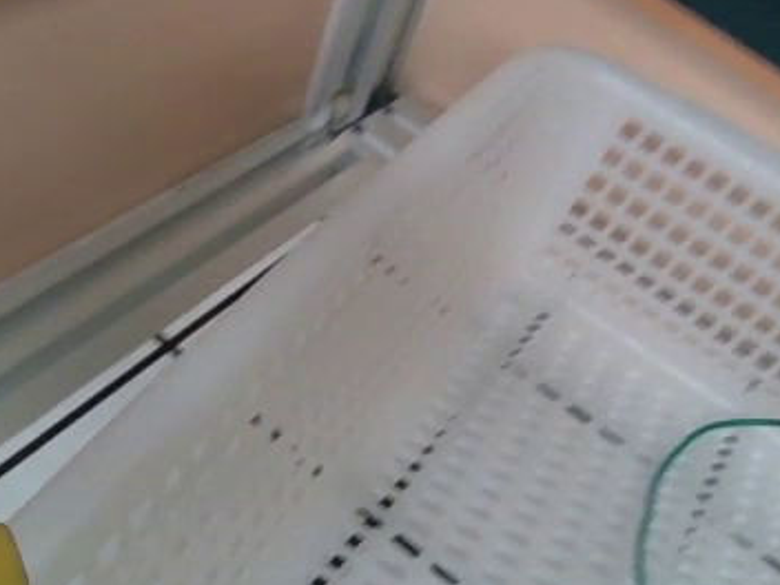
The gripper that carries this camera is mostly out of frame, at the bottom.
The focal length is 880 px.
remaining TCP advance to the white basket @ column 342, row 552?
Approx. 14.7 cm.
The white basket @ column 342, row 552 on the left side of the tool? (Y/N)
Y.
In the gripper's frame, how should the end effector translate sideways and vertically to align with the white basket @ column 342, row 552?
3.6 cm to the left and 14.9 cm down.
